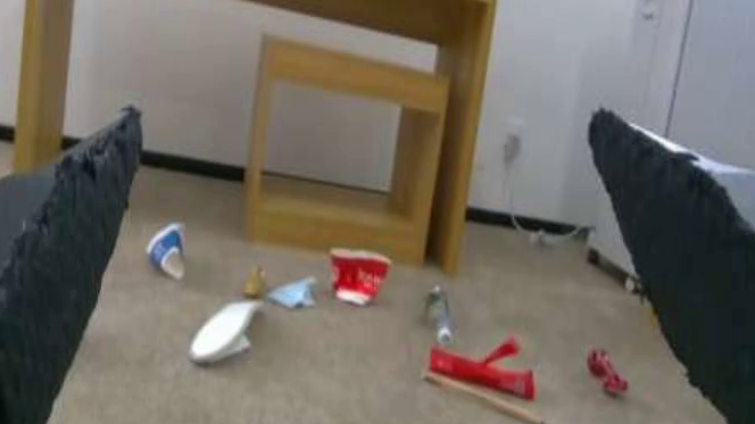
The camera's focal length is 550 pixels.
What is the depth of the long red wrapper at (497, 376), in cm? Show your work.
True span ~ 22.4 cm
Edges: (430, 360), (535, 386)
Apparent span = sqrt((535 - 430)**2 + (386 - 360)**2) = 108 px
Depth = focal length * true span / apparent span = 550 * 22.4 / 108 = 114.1 cm
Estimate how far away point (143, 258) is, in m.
1.404
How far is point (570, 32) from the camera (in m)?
2.380
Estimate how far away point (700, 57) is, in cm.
185.3
